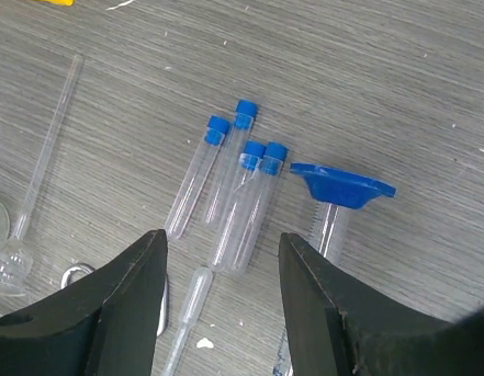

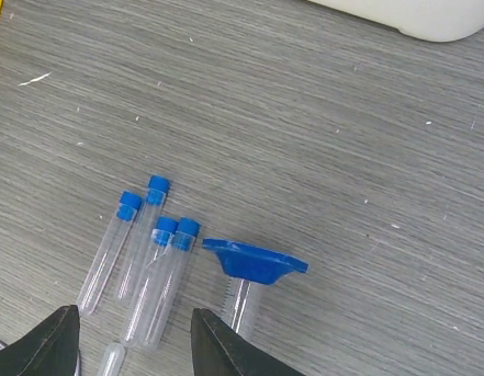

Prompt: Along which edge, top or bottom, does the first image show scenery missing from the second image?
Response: bottom

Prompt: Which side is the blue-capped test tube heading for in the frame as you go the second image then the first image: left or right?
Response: right

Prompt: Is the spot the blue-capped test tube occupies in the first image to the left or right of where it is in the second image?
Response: right

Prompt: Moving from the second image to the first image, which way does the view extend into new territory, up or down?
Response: down

